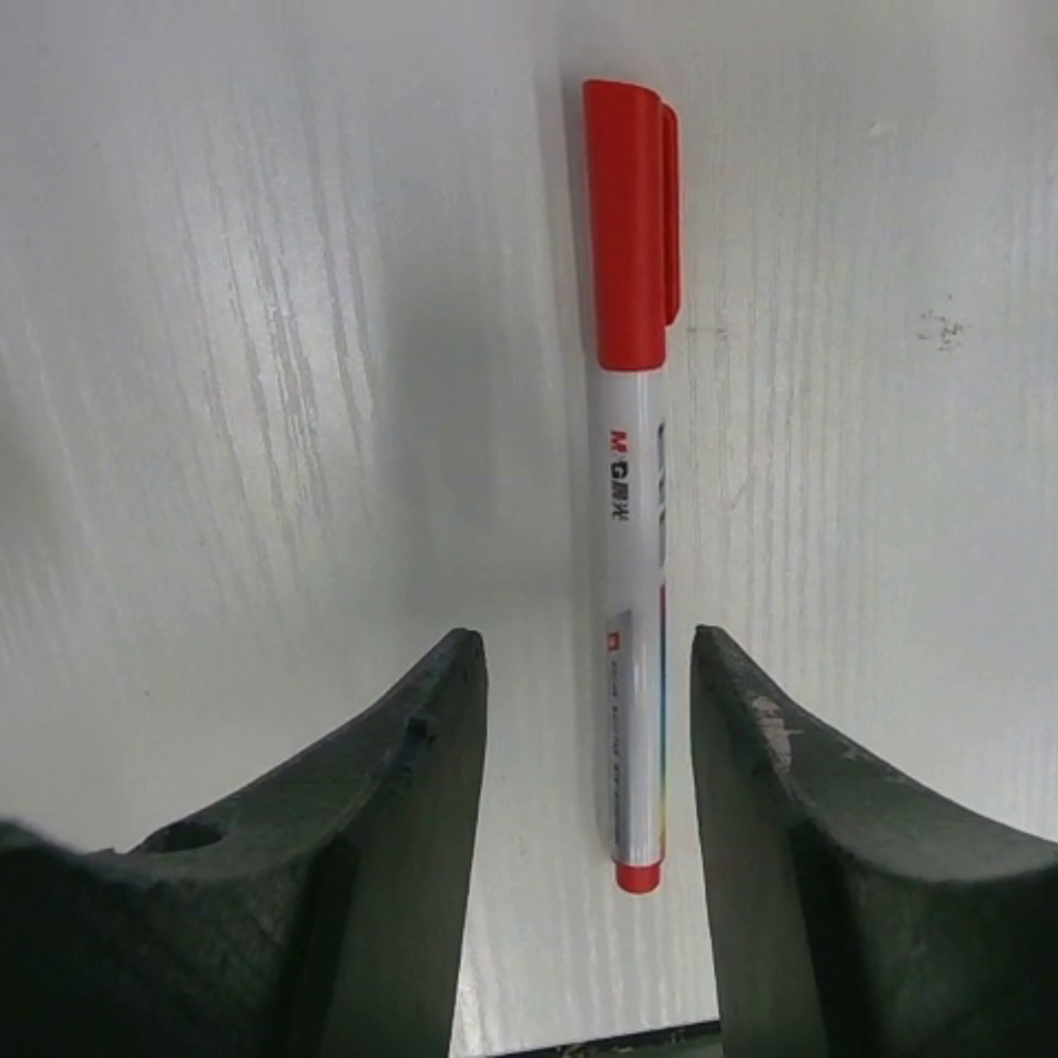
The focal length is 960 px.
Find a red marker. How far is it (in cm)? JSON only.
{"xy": [631, 122], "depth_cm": 13.8}
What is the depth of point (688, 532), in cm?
16.8
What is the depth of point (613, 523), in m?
0.166
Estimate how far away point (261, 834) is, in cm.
7.5
